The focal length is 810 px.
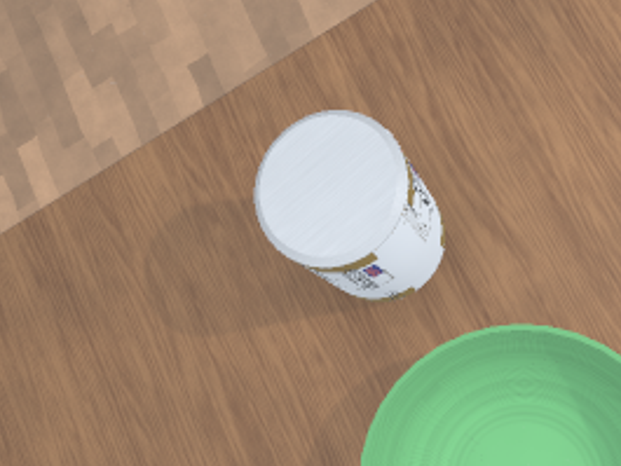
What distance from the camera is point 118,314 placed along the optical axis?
0.525 meters

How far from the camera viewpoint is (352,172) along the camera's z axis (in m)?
0.375

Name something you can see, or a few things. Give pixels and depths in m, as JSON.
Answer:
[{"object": "can", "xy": [350, 207], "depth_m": 0.372}]

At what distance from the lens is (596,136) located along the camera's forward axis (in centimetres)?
45.3

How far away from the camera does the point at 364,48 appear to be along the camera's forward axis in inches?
20.15

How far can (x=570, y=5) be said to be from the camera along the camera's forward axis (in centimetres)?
47.6

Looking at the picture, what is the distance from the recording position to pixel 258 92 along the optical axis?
528 mm
